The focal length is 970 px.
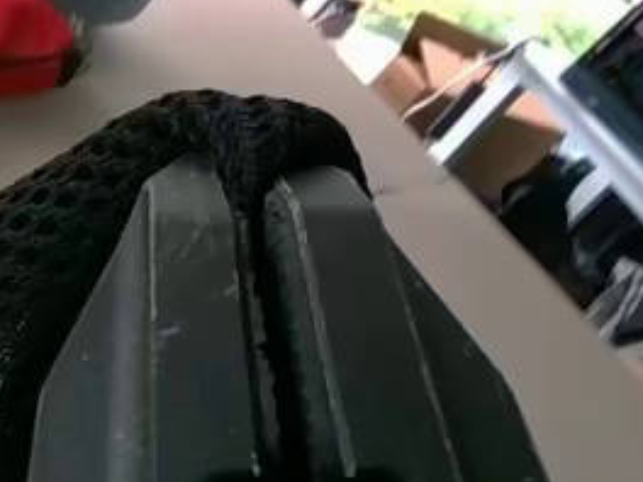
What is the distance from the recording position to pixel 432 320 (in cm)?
7.2

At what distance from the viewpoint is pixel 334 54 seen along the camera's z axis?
71.5cm

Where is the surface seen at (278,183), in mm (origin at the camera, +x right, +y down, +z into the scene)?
(-4, -5, 88)

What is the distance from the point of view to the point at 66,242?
9.1 cm

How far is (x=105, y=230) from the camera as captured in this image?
3.63 inches

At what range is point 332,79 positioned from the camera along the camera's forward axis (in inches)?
26.26

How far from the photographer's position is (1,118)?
0.343m

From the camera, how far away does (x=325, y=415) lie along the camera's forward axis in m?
0.064

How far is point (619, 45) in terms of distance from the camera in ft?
4.147

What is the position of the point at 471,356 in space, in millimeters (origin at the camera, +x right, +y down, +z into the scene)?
(10, 8, 71)

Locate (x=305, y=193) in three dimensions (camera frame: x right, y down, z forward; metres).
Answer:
(-0.001, -0.004, 0.086)

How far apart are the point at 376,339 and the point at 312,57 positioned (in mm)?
620

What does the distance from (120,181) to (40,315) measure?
1.7 cm

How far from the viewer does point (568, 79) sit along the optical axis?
1196 millimetres
